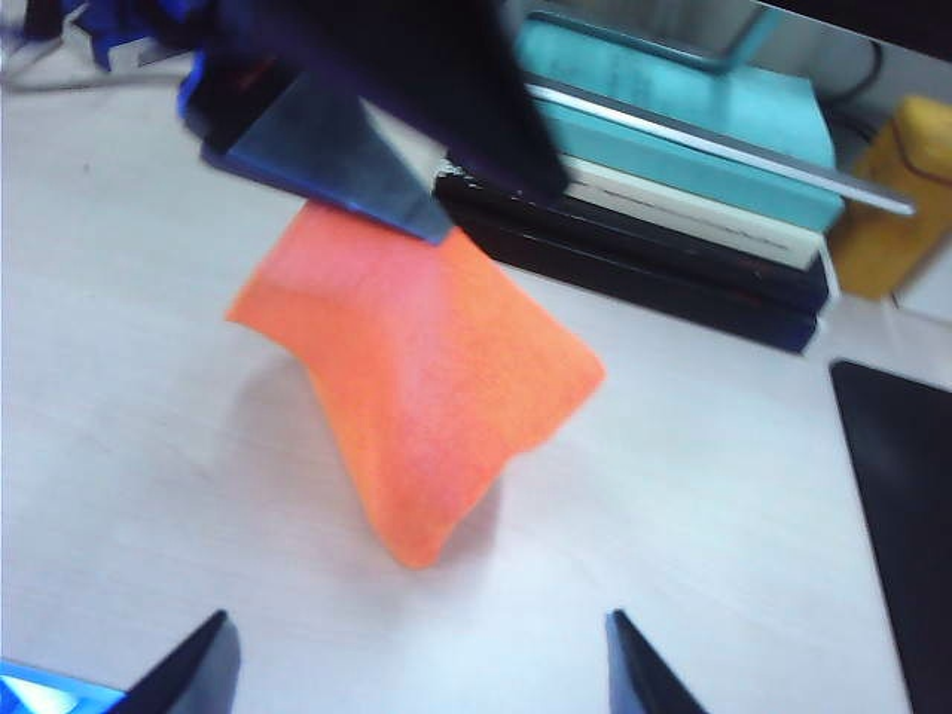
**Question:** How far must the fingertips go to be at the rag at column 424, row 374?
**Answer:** 17.2 cm, roughly.

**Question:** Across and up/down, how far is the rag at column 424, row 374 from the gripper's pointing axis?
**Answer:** Shift 1.8 cm to the left and 6.3 cm down.

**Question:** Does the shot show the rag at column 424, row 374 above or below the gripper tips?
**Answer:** In the shot, the rag at column 424, row 374 is above the gripper tips.

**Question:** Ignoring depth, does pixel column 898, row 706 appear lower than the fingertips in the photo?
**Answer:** Yes.

